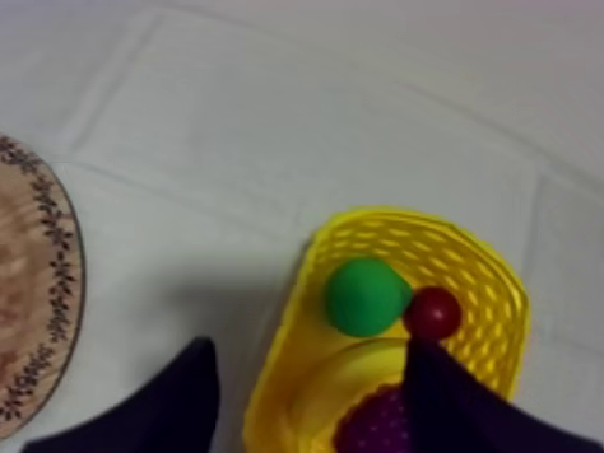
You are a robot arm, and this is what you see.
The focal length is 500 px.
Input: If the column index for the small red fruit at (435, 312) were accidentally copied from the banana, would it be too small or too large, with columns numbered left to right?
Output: too small
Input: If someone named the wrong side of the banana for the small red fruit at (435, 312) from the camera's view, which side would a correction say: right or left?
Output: right
